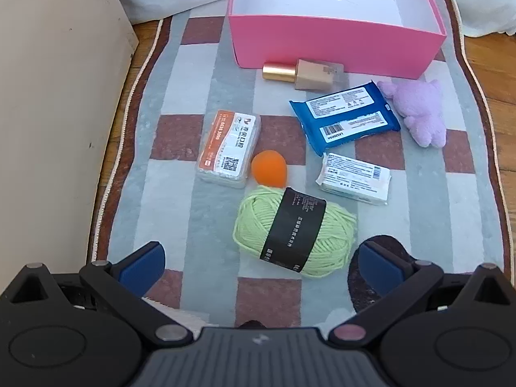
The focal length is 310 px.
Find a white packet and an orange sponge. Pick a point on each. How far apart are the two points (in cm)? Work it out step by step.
White packet: pixel (355, 176), depth ≈ 33.6 cm
Orange sponge: pixel (268, 167), depth ≈ 33.4 cm
Offset in the image plane ≈ 10.0 cm
Depth offset = 33.6 - 33.4 = 0.2 cm
Total distance = √(offset in the image plane² + depth offset²) = √(10.0² + 0.2²) = 10.0 cm
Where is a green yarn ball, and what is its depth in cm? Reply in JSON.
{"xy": [294, 234], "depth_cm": 26.8}
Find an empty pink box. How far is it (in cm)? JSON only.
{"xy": [332, 41], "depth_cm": 34.8}
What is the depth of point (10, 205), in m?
0.208
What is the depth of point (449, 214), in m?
0.334
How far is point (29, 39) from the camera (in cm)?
21.2
